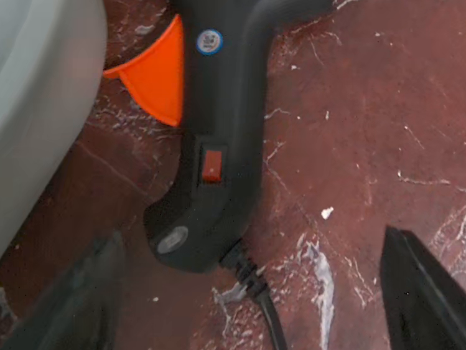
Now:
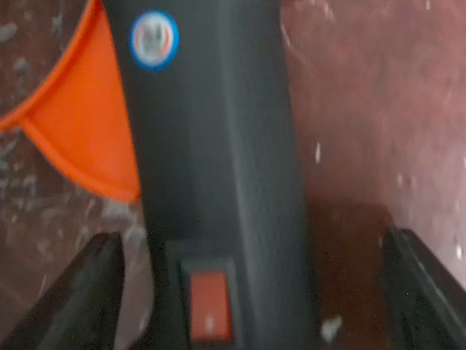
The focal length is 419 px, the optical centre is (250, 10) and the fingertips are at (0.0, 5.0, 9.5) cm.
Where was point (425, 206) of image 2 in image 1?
[383, 148]
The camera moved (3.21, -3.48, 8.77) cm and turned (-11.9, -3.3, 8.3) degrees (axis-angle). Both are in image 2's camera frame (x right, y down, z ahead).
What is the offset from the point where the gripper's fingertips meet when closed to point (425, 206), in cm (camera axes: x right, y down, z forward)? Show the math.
In image 1: (383, 148)
Lens distortion: small
Without the rotation = (383, 148) rotated by (11.9, 3.3, -8.3) degrees = (416, 37)
Shift in y = 37 - 206 = -169 px
Pixels from centre = 37 - 10 = 27 px
Depth = (focal length * move down - pixels from centre * move ahead) / shift = (419 * (-3.48) - 27 * 8.77) / (-169) = (-1458.12 - 236.79) / (-169) = -1694.91 / (-169) = 10.0 cm
Right of the camera ~ 4.2 cm
Down from the camera ~ 4.4 cm
Offset = (right, down, depth) - fingertips = (4.2, 4.4, 10.0) - (0.0, 5.0, 9.5) = (4.2, -0.6, 0.5) cm
Between the fingers? maybe
